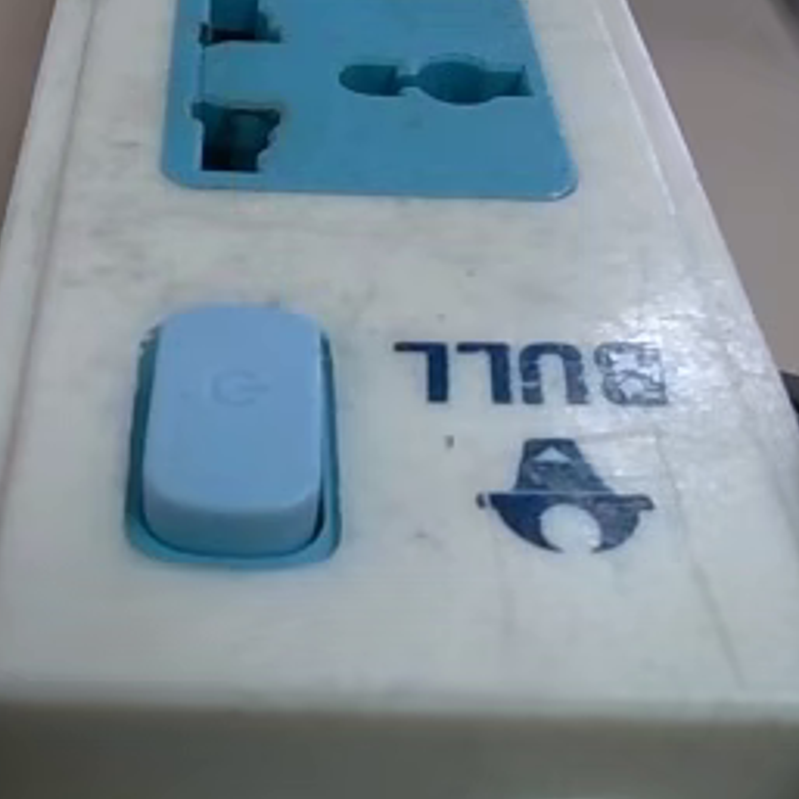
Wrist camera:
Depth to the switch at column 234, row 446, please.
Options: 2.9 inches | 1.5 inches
2.9 inches
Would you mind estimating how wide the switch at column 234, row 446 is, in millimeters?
11 millimeters
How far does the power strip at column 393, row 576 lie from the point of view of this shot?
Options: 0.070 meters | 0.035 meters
0.070 meters
